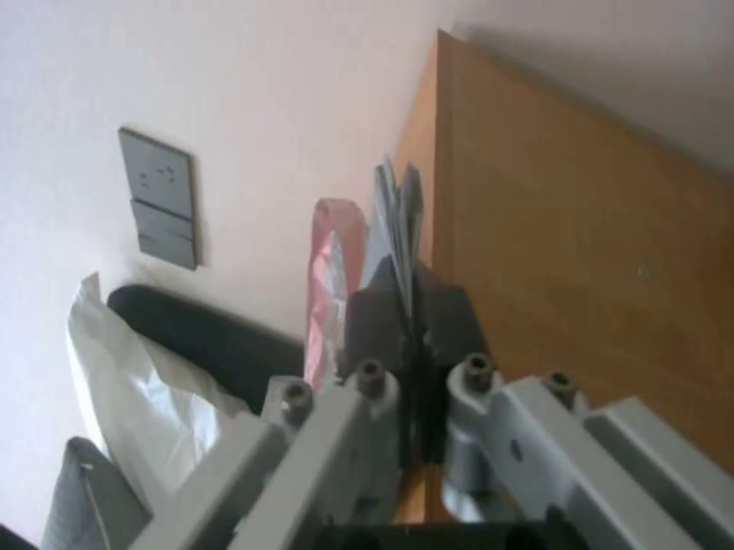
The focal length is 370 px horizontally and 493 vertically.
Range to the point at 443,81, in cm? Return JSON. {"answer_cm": 28.1}
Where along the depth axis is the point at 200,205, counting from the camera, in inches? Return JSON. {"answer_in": 19.2}
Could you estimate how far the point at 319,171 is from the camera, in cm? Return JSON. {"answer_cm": 43.4}
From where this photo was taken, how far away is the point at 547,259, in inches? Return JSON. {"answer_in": 8.8}
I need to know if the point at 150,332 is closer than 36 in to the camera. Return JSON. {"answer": true}
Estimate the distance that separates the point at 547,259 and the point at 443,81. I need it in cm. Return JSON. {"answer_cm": 12.9}
